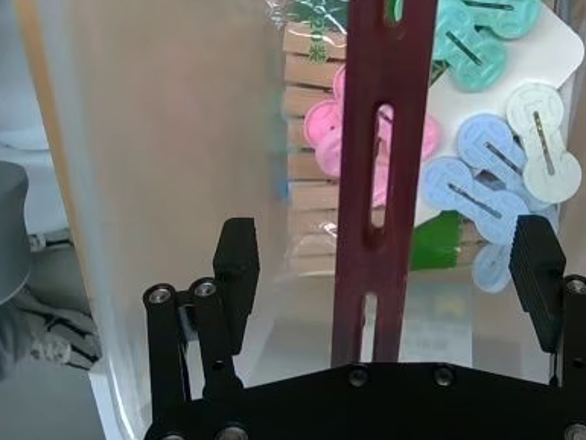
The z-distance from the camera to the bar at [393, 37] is 0.114 meters.
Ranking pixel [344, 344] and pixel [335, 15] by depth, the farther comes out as pixel [335, 15].
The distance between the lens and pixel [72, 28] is 0.164 meters.
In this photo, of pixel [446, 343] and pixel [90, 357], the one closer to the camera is pixel [446, 343].
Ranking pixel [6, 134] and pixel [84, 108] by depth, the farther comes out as pixel [6, 134].
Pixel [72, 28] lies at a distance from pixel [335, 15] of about 0.121 meters.
